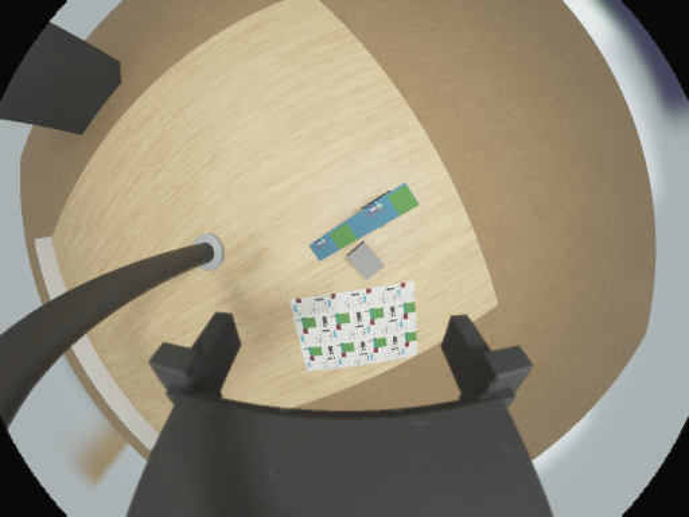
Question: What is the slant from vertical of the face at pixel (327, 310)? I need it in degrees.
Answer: 90

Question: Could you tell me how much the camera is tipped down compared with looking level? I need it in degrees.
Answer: 80

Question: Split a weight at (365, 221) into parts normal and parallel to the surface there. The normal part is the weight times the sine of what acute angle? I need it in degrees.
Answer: 55

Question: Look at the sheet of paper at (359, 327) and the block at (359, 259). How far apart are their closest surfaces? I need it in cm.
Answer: 2.8

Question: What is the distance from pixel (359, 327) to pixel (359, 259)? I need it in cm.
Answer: 17.8

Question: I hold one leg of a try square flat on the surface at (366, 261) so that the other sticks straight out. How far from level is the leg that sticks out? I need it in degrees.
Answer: 90

